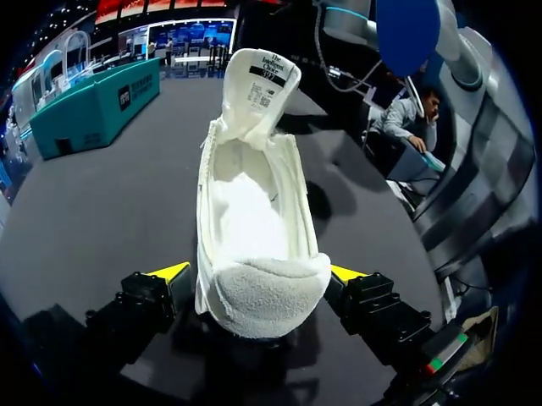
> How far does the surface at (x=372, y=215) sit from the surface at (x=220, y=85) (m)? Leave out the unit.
0.680
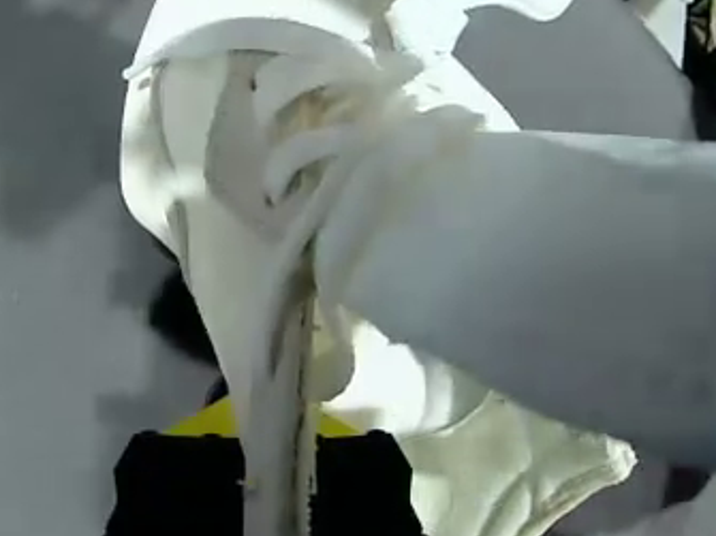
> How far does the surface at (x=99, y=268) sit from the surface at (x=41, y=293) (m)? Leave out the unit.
0.036
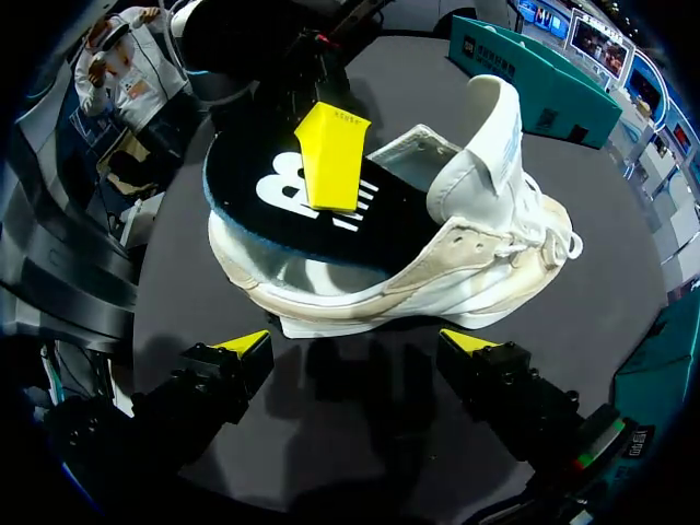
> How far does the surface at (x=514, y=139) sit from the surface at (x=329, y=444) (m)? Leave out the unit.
0.228
